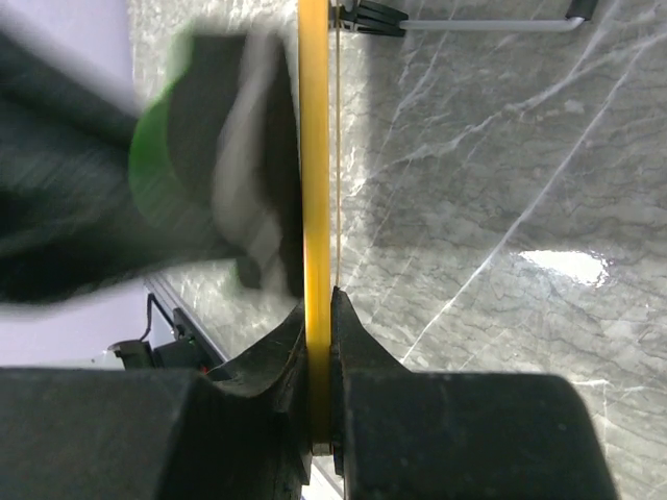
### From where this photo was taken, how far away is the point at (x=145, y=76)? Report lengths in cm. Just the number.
63.0

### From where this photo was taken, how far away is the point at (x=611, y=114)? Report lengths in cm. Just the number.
17.8

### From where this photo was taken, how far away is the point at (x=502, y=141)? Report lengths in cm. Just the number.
21.8

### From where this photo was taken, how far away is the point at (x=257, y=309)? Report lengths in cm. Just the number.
48.1

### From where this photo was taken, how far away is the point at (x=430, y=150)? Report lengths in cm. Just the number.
25.4

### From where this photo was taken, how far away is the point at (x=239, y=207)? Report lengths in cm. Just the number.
9.4

